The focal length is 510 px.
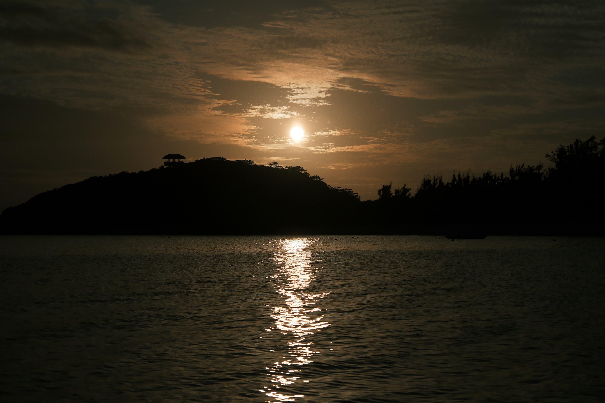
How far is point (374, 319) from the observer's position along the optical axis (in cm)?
2641

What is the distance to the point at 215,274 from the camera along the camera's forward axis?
179 ft

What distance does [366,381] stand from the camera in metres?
15.6

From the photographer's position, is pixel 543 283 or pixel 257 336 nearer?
pixel 257 336

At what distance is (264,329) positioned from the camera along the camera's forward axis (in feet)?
78.7

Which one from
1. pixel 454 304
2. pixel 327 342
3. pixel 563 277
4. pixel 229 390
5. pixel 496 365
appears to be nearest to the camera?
pixel 229 390

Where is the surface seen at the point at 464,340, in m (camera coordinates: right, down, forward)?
(6.90, 5.94, 21.56)

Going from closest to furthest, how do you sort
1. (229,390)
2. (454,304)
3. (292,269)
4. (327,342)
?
(229,390)
(327,342)
(454,304)
(292,269)

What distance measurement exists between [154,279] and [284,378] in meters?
36.4

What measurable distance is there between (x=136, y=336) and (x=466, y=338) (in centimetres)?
1468

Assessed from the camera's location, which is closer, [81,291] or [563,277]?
[81,291]

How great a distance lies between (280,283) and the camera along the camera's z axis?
46.2m

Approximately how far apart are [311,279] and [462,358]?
3104 centimetres

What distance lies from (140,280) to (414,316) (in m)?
30.6

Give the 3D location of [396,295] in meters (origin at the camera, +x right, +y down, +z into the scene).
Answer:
(6.76, 6.79, 36.56)

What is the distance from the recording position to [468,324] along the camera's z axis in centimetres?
2542

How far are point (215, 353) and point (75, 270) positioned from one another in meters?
48.2

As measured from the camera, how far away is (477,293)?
38000mm

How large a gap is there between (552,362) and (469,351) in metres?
2.93

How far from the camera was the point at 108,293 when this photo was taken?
38250 millimetres

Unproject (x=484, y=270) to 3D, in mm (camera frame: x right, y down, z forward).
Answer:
(21264, 8113, 59219)

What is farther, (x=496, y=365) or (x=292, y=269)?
(x=292, y=269)

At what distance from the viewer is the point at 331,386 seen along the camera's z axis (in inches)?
591
